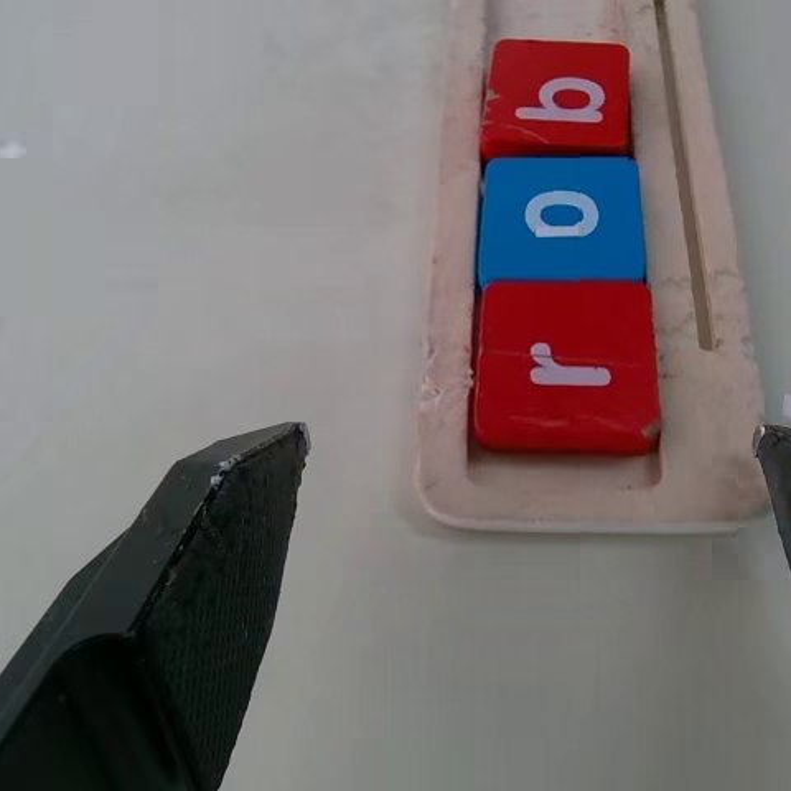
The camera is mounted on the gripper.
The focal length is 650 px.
1. Does the red block located at (567, 361) lie within pixel columns width / 2 to width?
Yes
2. In normalised coordinates running from -1 at the left edge to +1 at the right edge, is the blue block located at (561, 218)'s horizontal coordinate negative or positive?
Positive
